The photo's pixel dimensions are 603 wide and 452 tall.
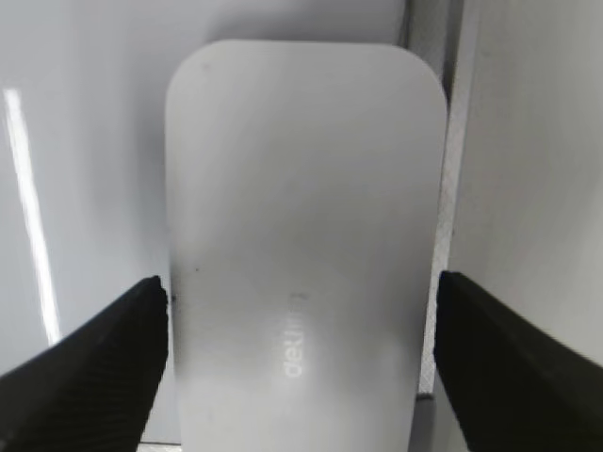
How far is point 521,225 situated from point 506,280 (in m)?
0.019

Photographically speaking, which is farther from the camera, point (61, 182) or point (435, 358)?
point (61, 182)

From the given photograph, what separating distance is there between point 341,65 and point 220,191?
0.126ft

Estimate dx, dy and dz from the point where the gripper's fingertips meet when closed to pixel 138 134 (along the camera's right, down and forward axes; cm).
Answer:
(-4.7, -4.7, 1.4)

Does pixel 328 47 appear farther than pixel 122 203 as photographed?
No

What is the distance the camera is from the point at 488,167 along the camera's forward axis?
0.455ft

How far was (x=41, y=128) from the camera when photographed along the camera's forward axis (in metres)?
0.136

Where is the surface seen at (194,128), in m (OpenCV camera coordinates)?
(-0.024, -0.018, 0.102)

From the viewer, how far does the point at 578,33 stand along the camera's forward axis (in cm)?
12.6

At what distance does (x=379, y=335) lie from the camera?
0.364 feet

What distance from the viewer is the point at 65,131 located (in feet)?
0.446

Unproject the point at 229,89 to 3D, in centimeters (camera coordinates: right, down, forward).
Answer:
(-1.6, -2.6, 10.0)

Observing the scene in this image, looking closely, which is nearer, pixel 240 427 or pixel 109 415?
pixel 109 415

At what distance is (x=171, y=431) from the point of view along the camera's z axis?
16.5cm

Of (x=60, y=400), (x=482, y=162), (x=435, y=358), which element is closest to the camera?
(x=60, y=400)

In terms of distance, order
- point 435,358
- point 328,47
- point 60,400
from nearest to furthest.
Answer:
point 60,400 < point 328,47 < point 435,358

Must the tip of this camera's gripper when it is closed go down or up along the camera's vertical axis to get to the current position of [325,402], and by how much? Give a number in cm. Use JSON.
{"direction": "down", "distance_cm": 2.3}

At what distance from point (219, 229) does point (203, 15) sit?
0.195ft

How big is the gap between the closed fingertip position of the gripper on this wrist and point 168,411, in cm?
7.8

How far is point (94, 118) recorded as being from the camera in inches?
5.29

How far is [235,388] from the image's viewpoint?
11.6 centimetres

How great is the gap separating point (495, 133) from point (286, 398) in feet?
0.308

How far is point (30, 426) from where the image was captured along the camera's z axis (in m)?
0.063

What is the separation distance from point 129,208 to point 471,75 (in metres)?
0.108

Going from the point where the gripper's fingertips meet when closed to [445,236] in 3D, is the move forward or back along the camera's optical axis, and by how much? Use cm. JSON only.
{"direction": "forward", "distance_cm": 2.5}

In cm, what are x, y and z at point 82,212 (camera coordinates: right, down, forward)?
(-6.8, 0.1, 14.3)

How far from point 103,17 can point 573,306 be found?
16.6cm
